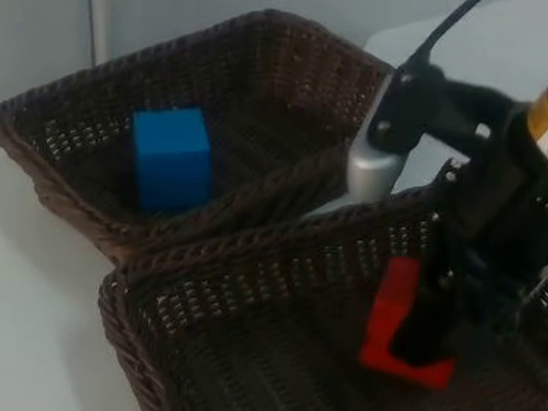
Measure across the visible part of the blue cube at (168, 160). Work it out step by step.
Actual size ≈ 5.1 cm
Edge pixels: (135, 162), (208, 158)
Size in the image = √((208 − 135)² + (162 − 158)²) = 73 px
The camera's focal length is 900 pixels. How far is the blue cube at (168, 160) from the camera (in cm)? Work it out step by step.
Distance = focal length × actual size / size in the image = 900 × 5.1 / 73 = 62.9 cm
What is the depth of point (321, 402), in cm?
52.9
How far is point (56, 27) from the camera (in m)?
0.720
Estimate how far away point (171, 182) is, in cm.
63.0
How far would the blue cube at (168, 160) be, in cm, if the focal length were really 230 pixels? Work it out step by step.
Distance = focal length × actual size / size in the image = 230 × 5.1 / 73 = 16.1 cm
